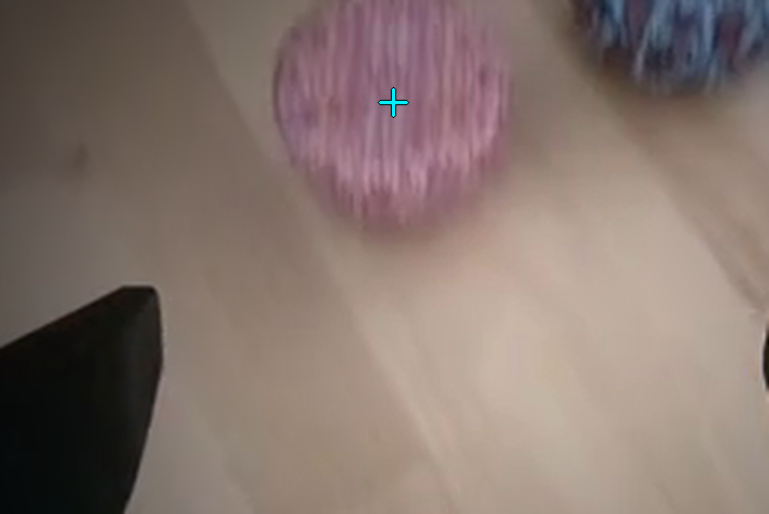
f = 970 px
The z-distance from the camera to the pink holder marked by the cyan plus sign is 24.7 cm.
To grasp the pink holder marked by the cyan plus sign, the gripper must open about 6.1 cm.
